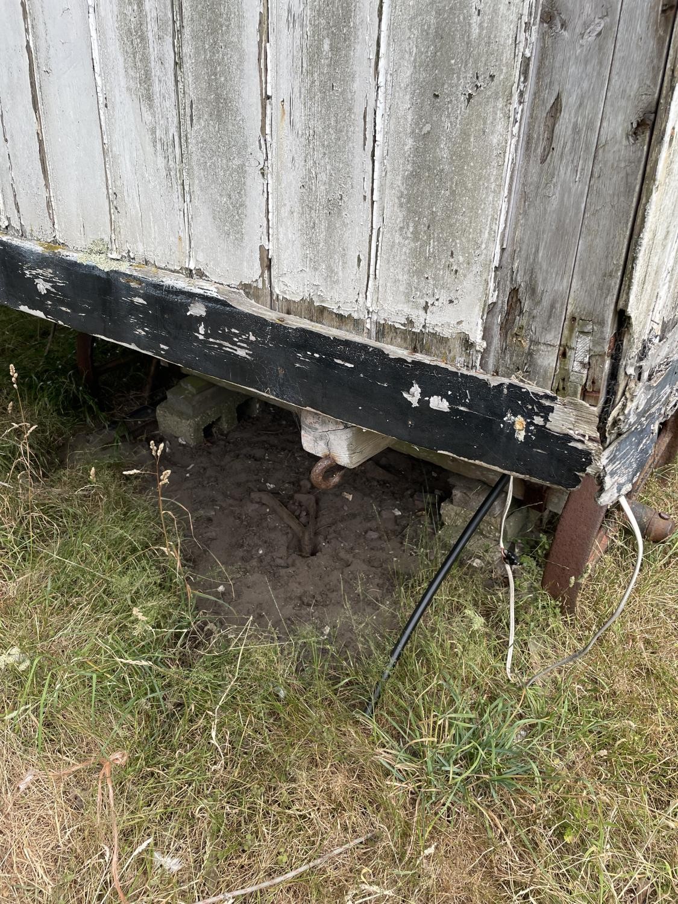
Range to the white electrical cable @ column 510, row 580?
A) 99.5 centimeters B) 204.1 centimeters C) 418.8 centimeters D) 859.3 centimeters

B) 204.1 centimeters

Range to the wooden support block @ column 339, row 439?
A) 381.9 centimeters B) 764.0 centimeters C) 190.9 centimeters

C) 190.9 centimeters

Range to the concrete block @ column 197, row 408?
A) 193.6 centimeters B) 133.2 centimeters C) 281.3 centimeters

C) 281.3 centimeters

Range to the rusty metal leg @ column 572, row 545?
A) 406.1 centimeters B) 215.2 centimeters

B) 215.2 centimeters

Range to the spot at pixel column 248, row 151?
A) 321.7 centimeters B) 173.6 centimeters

B) 173.6 centimeters

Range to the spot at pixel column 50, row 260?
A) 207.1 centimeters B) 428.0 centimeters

A) 207.1 centimeters

